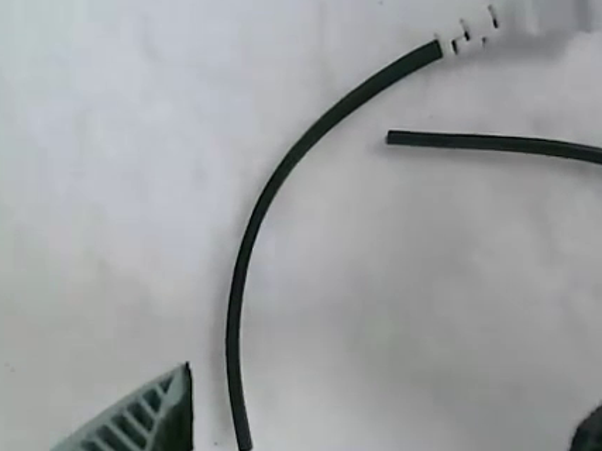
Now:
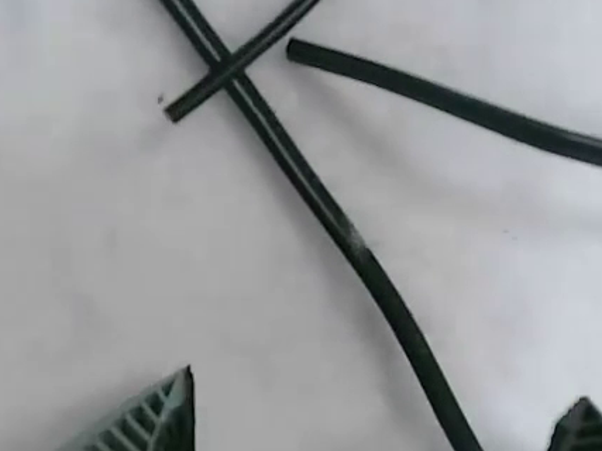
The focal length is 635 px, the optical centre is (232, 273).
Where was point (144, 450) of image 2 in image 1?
on the gripper
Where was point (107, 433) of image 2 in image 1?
on the gripper
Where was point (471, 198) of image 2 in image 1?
out of view
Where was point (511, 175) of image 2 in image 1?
out of view
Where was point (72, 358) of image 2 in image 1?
out of view
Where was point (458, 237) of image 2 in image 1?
out of view
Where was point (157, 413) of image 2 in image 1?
on the gripper
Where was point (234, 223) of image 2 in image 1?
out of view
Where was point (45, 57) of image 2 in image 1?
out of view
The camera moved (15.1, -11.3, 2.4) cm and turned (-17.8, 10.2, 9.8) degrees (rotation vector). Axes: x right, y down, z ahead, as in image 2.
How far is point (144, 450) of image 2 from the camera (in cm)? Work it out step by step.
In image 1: it moves with the camera, so can't triangulate
Estimated depth ≈ 10.5 cm
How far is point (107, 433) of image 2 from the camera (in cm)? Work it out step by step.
In image 1: it moves with the camera, so can't triangulate
Estimated depth ≈ 10.4 cm
